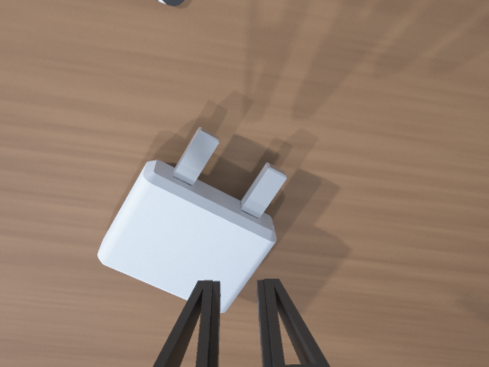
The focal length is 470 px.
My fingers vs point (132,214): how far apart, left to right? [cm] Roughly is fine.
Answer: Left: 3 centimeters
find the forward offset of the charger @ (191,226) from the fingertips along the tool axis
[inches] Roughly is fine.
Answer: Approximately 1 inch
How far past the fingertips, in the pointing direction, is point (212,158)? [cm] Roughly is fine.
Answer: Approximately 4 centimeters
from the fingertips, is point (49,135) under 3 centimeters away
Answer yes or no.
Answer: No
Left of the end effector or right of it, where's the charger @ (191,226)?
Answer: Left
